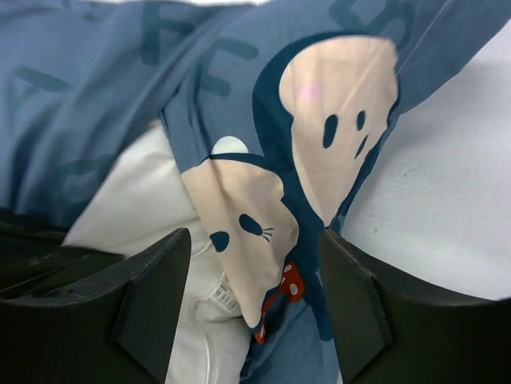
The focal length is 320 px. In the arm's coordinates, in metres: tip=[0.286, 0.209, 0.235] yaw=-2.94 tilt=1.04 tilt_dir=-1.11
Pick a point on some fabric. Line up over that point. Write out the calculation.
Fabric: pixel (121, 86)
Where the gripper would land: (283, 230)
Error right in the image ≈ -0.082 m
Error up in the image ≈ 0.086 m
Image right, in the arm's axes = (cos(yaw), sin(yaw)) = (cos(-2.94), sin(-2.94)) = (-0.980, -0.200)
Image up, in the arm's axes = (-sin(yaw), cos(yaw)) = (0.200, -0.980)
Move = error right · image right + error up · image up = -0.082 · (-0.980, -0.200) + 0.086 · (0.200, -0.980) = (0.098, -0.068) m
Target = tip + move = (0.286, 0.209) + (0.098, -0.068) = (0.384, 0.141) m
Distance to move = √(0.098² + (-0.068)²) = 0.119 m
Lined up before the move (within 0.02 m)? 0.119 ≥ 0.02, so no
